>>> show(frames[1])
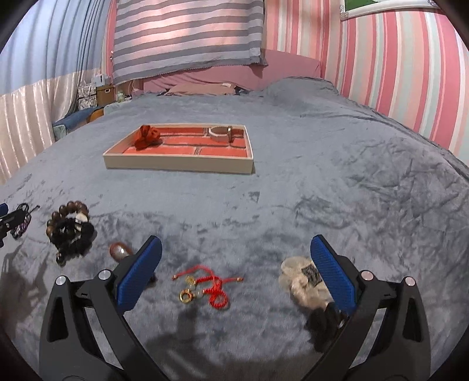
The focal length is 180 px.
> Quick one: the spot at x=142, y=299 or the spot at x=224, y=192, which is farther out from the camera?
That would be the spot at x=224, y=192.
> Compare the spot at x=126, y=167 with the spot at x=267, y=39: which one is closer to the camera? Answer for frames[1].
the spot at x=126, y=167
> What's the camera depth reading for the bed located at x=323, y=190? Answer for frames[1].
Roughly 12.0 inches.
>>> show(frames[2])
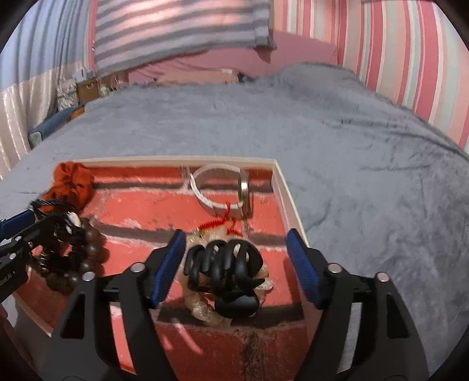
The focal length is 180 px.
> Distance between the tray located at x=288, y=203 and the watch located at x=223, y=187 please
That's roughly 3.5 inches.
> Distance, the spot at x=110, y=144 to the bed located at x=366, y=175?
20.9 inches or so.
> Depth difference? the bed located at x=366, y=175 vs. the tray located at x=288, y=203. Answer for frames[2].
Depth difference is 3.2 inches.
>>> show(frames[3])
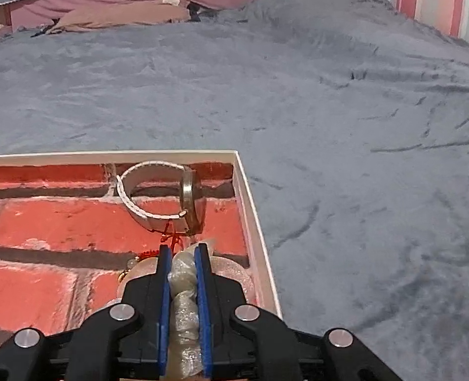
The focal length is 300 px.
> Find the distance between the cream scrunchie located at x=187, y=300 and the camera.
Roughly 4.2 inches.
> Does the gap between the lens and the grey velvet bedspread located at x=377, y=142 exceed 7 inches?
yes
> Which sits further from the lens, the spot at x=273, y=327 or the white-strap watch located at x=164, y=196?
The white-strap watch located at x=164, y=196, I'd say.
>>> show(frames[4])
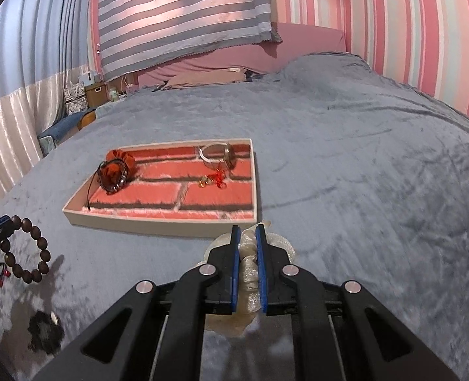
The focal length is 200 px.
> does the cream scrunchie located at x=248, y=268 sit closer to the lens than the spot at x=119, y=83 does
yes
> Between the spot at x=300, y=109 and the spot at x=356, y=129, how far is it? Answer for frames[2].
Around 10.4 inches.
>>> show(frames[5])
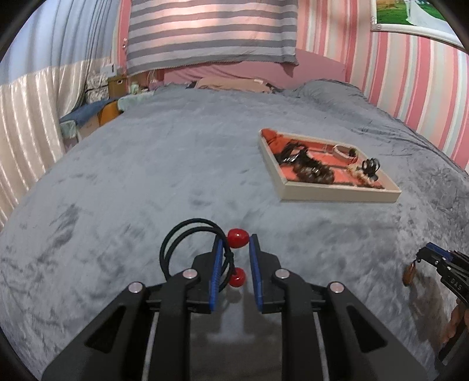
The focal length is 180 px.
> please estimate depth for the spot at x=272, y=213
Its depth is about 10.2 inches.
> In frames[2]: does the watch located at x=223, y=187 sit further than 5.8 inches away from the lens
yes
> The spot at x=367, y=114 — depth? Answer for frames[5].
It's 29.5 inches away.
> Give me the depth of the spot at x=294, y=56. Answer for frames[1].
It's about 60.9 inches away.
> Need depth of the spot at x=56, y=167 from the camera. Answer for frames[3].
It's about 10.3 inches away.
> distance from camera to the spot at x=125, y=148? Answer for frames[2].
Roughly 12.7 inches from the viewpoint.
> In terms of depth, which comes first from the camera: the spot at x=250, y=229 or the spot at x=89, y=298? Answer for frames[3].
the spot at x=89, y=298
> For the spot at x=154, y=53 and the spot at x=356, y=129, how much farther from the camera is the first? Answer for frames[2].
Approximately 29.6 inches.
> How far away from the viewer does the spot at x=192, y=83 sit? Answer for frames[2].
Approximately 46.1 inches.
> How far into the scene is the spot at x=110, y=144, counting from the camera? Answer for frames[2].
The camera is 13.4 inches from the spot at x=110, y=144.
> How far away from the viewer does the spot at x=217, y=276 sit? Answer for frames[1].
Approximately 6.8 inches.
